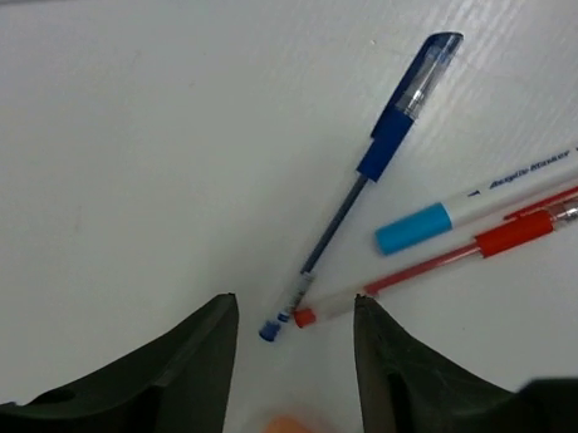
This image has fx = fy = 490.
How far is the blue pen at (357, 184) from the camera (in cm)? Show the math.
Physical size ≈ 14.9 cm
Edges: (265, 340), (448, 32)
Size in the image = √((448 − 265)² + (340 − 32)²) = 358 px
Distance from the camera = focal length × physical size ÷ size in the image = 490 × 14.9 ÷ 358 = 20.4 cm
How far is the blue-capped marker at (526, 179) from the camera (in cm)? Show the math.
Physical size ≈ 1.3 cm
Edges: (520, 164), (533, 194)
Size in the image = √((533 − 520)² + (194 − 164)²) = 33 px
Distance from the camera = focal length × physical size ÷ size in the image = 490 × 1.3 ÷ 33 = 19.3 cm
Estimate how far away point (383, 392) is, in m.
0.089
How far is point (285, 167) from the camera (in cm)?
21.2
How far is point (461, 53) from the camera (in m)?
0.196
